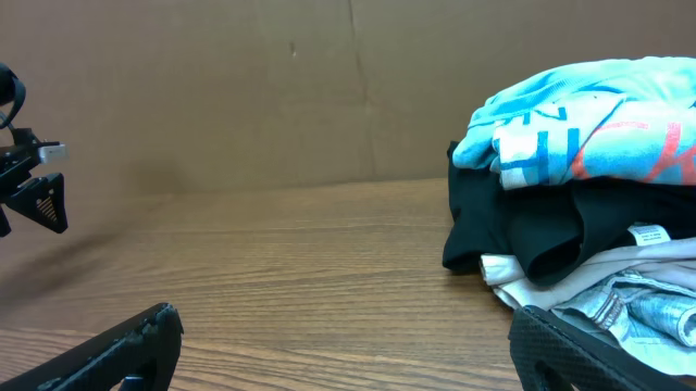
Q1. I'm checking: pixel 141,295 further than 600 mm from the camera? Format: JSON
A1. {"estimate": false}

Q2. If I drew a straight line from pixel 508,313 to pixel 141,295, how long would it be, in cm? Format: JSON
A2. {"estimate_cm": 42.0}

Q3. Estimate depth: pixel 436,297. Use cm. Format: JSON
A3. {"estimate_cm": 35.9}

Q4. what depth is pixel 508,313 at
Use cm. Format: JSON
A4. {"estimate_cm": 32.4}

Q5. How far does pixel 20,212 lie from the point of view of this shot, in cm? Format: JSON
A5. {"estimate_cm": 41.8}

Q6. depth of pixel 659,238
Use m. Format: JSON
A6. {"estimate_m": 0.275}

